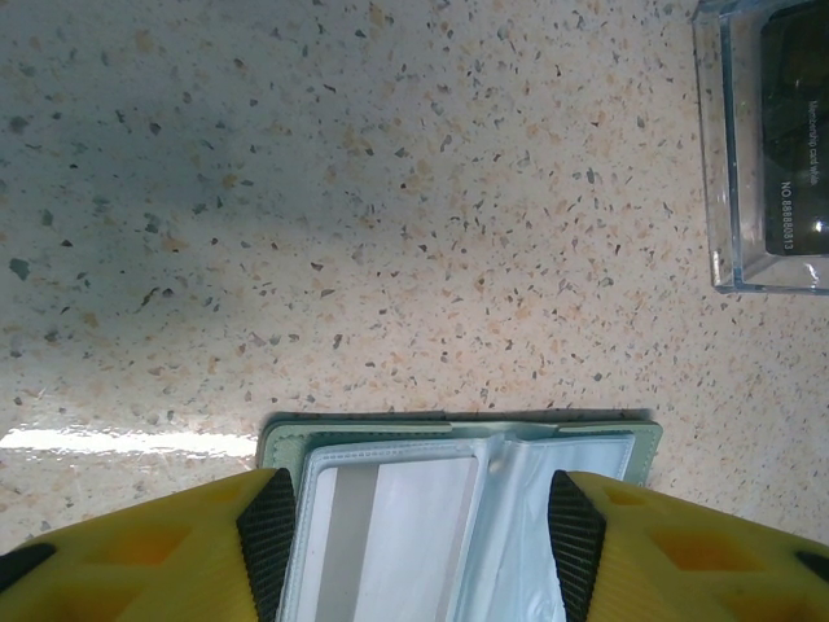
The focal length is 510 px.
- Relative to where the hand is now, is the dark VIP card left or right?
- right
- Looking down the gripper's axis, how far ahead of the tips is the dark VIP card? No need to be exact.
- 12 centimeters
